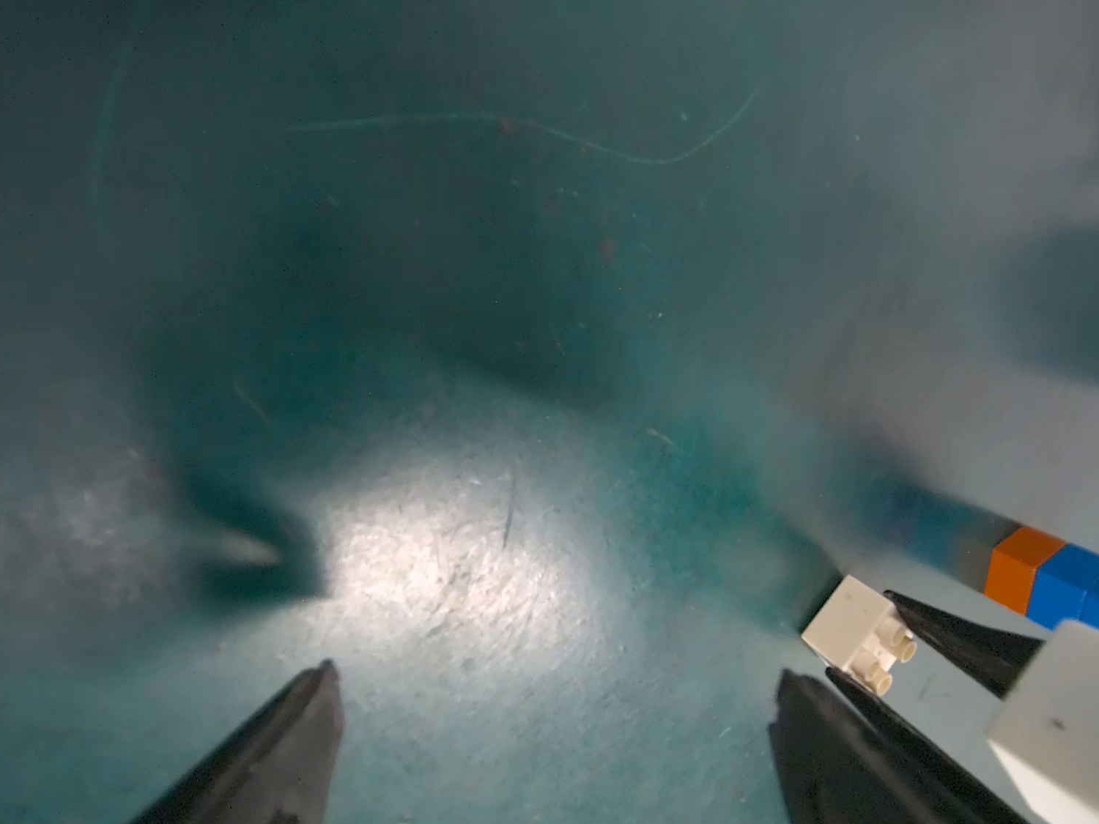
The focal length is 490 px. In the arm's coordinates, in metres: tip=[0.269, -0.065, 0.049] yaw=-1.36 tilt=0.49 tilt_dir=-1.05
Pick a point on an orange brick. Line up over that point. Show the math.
Orange brick: pixel (1028, 547)
Spot straight below the gripper: (491, 587)
Offset right in the picture ~ 0.290 m
Offset up in the picture ~ -0.063 m (measured parallel to the ground, though from here the point appears above the landing spot)
Picture right, in the arm's axes = (cos(yaw), sin(yaw)) = (cos(-1.36), sin(-1.36)) = (0.209, -0.978)
Picture up, in the arm's axes = (-sin(yaw), cos(yaw)) = (0.978, 0.209)
Move = offset right * picture right + offset up * picture up = 0.290 * (0.209, -0.978) + (-0.063) * (0.978, 0.209) = (-0.001, -0.297) m
New position = tip + move = (0.269, -0.065) + (-0.001, -0.297) = (0.268, -0.362) m
Length of the move = sqrt((-0.001)**2 + (-0.297)**2) = 0.297 m
Lined up before the move (within 0.02 m)? 0.297 >= 0.02, so no
